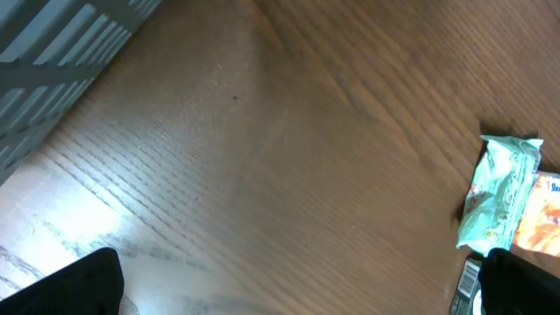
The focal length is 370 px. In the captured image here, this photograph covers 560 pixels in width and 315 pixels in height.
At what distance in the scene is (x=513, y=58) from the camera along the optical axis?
0.34m

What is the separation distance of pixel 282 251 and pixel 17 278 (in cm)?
20.2

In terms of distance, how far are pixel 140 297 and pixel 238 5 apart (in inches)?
9.69

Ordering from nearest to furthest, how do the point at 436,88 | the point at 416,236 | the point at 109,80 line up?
the point at 109,80 < the point at 436,88 < the point at 416,236

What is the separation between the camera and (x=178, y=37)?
0.28 m

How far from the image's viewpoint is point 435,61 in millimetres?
323

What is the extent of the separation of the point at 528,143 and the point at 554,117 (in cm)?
5.8

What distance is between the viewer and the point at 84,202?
0.950 feet

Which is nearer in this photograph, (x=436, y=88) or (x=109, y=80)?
(x=109, y=80)

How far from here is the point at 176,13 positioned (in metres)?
0.28

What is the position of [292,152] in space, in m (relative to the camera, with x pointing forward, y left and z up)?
(0.313, -0.011, 0.004)

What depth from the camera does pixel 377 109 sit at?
320mm

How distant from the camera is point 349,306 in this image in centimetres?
34.8

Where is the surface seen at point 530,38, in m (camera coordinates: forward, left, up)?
(0.337, -0.240, 0.114)

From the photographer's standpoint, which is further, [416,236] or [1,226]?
[416,236]

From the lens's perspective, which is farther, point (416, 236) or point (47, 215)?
point (416, 236)

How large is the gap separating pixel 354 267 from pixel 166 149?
19.5 cm

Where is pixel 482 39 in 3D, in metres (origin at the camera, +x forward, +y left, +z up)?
(0.328, -0.187, 0.109)

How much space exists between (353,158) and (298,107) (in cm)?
6.7

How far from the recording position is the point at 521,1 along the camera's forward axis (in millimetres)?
329

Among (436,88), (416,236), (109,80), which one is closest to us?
(109,80)

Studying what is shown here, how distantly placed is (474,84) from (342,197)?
0.16 meters

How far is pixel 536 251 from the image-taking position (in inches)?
14.96
